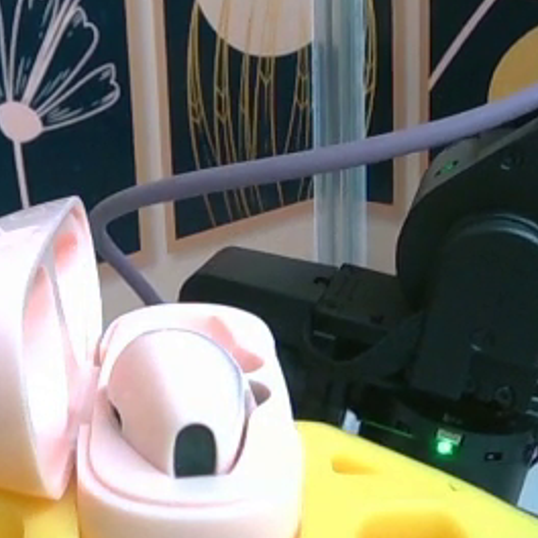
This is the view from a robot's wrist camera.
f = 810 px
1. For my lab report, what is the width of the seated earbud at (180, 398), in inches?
roughly 0.5 in
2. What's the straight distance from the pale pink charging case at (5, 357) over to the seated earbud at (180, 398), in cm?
Somewhere around 1.5 cm.
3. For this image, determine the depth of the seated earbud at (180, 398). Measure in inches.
Close to 2.7 in.
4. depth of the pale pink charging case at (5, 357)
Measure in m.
I'd say 0.066 m.
